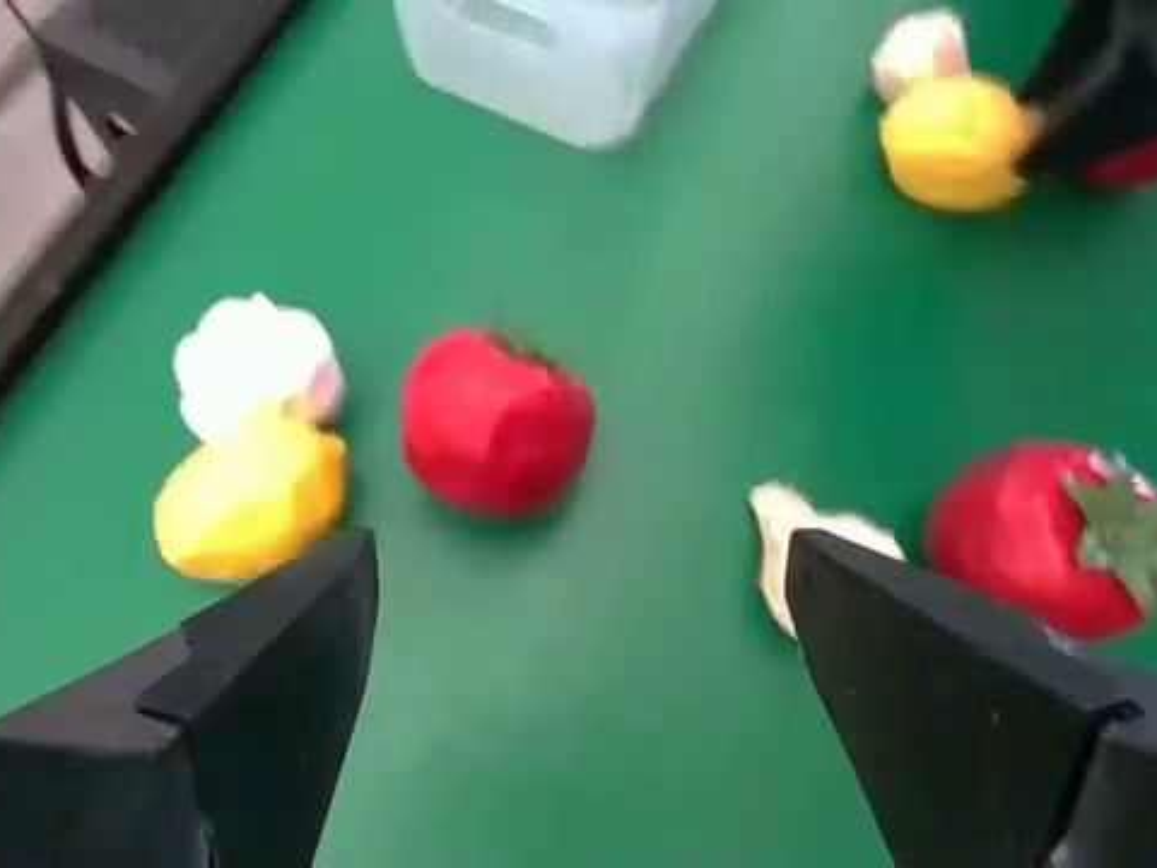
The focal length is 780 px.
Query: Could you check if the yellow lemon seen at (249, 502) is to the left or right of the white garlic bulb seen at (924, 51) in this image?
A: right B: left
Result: B
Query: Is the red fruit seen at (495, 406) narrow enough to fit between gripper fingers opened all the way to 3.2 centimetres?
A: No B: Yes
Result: A
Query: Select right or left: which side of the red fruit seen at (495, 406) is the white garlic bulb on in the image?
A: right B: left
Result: A
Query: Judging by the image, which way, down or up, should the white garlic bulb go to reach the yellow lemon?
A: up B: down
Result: B
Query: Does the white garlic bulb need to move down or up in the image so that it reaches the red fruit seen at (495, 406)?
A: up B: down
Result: B
